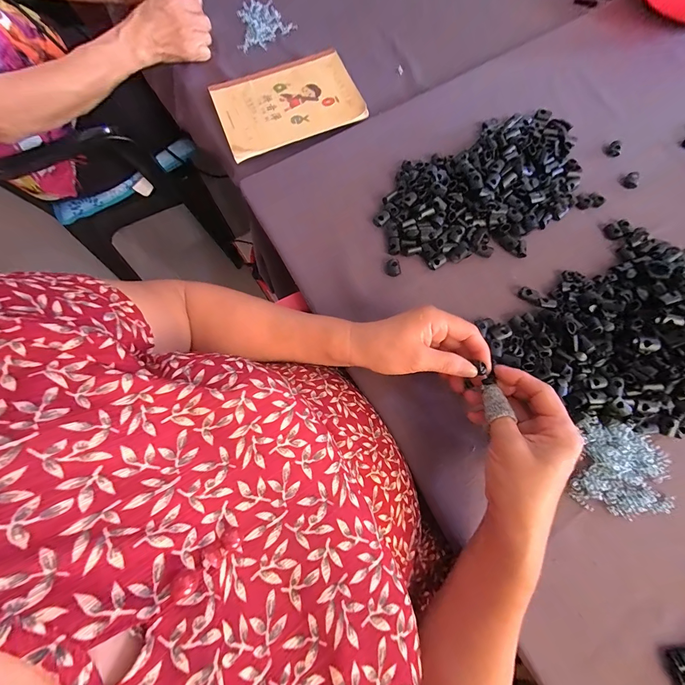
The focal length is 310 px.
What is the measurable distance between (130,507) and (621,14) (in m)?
0.916

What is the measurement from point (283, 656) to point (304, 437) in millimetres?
109

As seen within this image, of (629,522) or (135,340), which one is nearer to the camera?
(135,340)

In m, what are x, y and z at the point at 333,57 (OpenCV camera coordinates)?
(-0.014, -0.446, 0.479)

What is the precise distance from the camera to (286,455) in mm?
198

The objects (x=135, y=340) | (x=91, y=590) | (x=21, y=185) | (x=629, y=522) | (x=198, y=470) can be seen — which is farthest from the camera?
(x=21, y=185)

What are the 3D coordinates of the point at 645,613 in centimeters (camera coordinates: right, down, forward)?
(28.9, 25.8, 29.2)

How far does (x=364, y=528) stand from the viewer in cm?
19.7

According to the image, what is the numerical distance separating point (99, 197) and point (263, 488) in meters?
0.782

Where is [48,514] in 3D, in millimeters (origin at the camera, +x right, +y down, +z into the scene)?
(-123, 72, 128)

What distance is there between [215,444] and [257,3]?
751mm

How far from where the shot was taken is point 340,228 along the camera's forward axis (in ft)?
1.312

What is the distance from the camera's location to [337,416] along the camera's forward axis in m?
0.289

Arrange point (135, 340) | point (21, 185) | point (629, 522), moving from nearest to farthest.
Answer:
point (135, 340) → point (629, 522) → point (21, 185)

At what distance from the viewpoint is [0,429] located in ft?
0.426

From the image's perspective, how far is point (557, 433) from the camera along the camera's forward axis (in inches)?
9.72

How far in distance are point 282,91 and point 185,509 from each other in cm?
56.6

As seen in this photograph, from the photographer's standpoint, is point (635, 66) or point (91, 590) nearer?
point (91, 590)

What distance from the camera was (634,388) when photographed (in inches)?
13.06

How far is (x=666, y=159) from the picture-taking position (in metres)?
0.423

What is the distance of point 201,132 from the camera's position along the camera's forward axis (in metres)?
0.520

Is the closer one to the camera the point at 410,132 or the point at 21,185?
the point at 410,132

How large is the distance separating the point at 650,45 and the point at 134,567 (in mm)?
879
